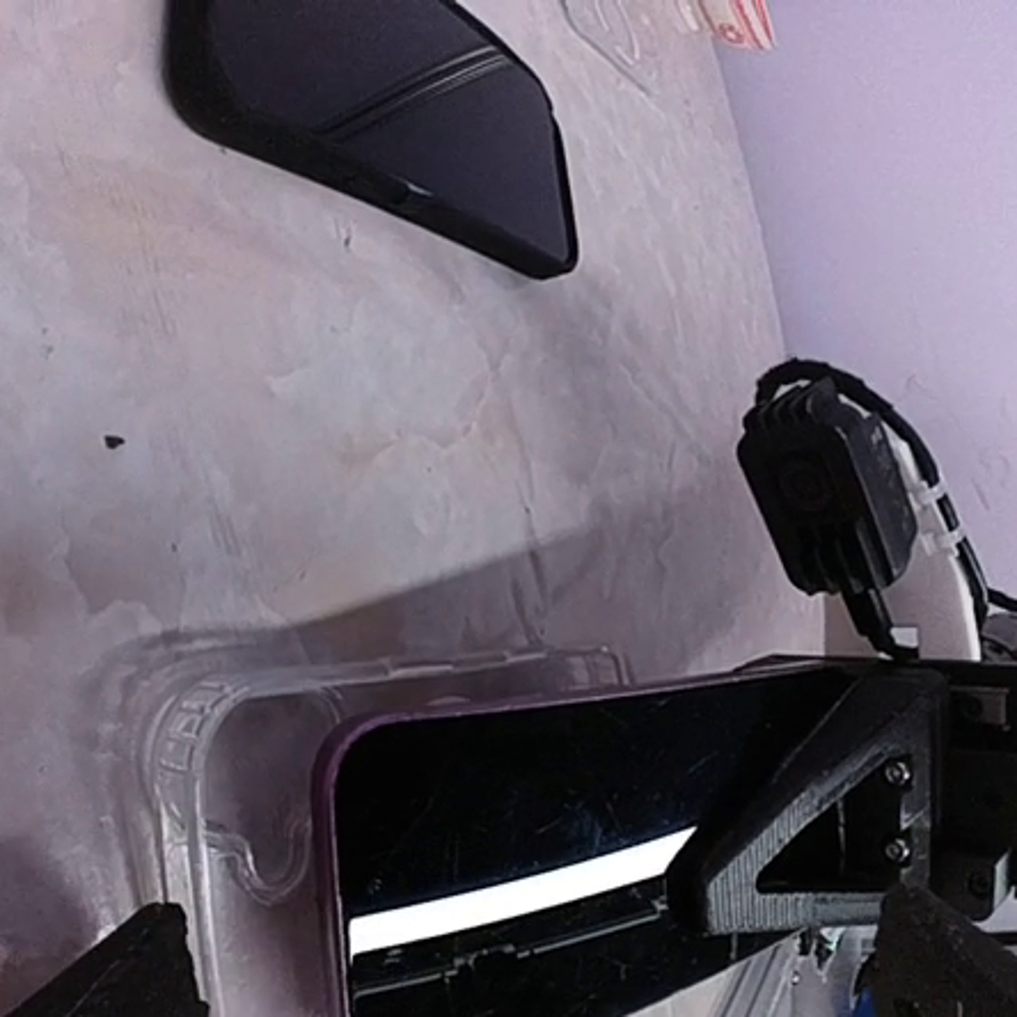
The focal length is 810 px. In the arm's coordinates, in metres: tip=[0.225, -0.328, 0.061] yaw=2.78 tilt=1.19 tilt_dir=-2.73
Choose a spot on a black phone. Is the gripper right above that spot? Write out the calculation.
Black phone: at (392, 101)
Where the gripper would land: (310, 916)
Error right in the image: about 0.013 m
Error up in the image: about 0.166 m
Image right, in the arm's axes = (cos(yaw), sin(yaw)) = (cos(2.78), sin(2.78)) = (-0.935, 0.354)
Image up, in the arm's axes = (-sin(yaw), cos(yaw)) = (-0.354, -0.935)
Move = error right * image right + error up * image up = 0.013 * (-0.935, 0.354) + 0.166 * (-0.354, -0.935) = (-0.071, -0.151) m
Goal = tip + move = (0.225, -0.328) + (-0.071, -0.151) = (0.154, -0.479) m
Distance to move = sqrt((-0.071)^2 + (-0.151)^2) = 0.167 m
Lined up (within 0.02 m)? 0.167 >= 0.02, so no
